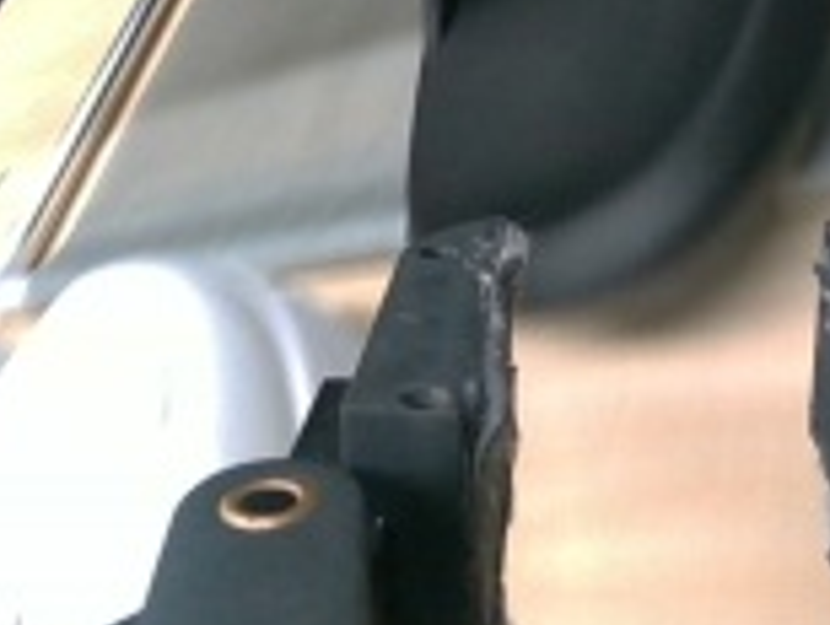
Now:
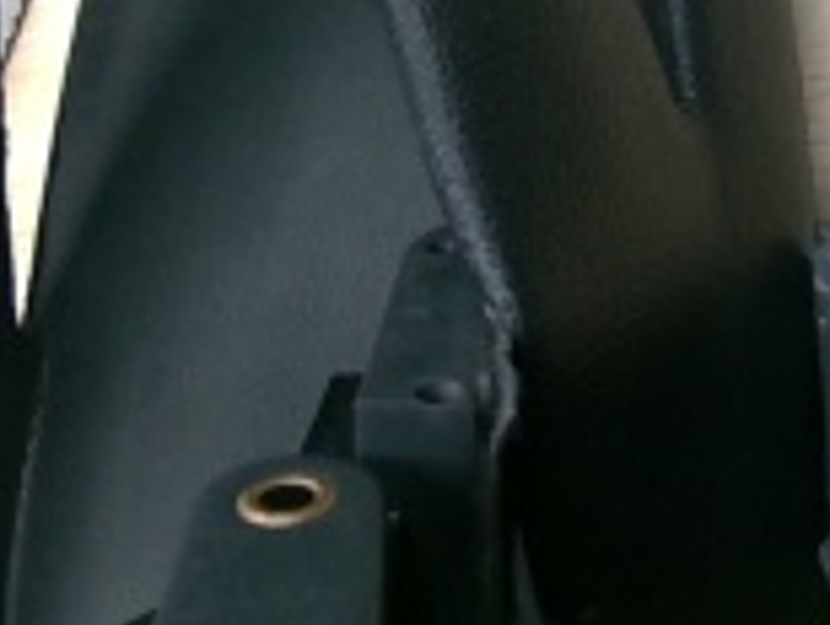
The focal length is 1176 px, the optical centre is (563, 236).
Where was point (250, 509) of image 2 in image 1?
on the gripper
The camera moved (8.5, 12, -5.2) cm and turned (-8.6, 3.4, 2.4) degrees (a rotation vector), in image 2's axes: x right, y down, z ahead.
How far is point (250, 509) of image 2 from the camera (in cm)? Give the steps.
Match in image 1: it moves with the camera, so can't triangulate
Depth: about 6.8 cm
